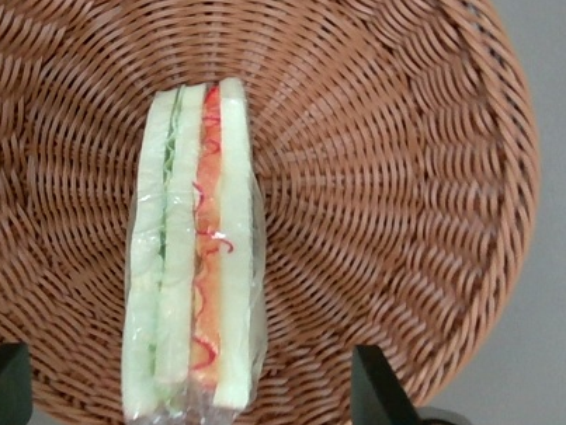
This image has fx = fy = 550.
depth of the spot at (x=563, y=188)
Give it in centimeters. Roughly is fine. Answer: 31 centimeters
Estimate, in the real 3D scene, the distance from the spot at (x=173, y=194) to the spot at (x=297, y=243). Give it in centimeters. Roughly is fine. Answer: 9 centimeters
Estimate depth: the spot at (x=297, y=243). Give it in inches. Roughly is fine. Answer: 12 inches
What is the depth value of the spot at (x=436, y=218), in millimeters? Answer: 293 millimeters
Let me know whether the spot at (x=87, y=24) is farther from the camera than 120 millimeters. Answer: yes
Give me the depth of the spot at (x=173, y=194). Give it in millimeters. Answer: 231 millimeters
